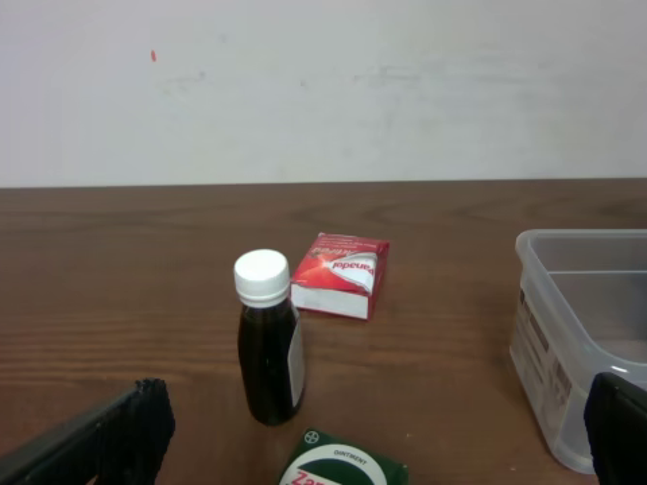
camera-to-pixel column 192, row 151 distance - 24 inches
pixel column 414, row 295 z distance from camera - 16 inches
pixel column 254, row 53 depth from viewpoint - 21 inches
depth to pixel column 35, row 197 - 24 inches
lens-to-pixel column 221, row 174 distance - 24 inches
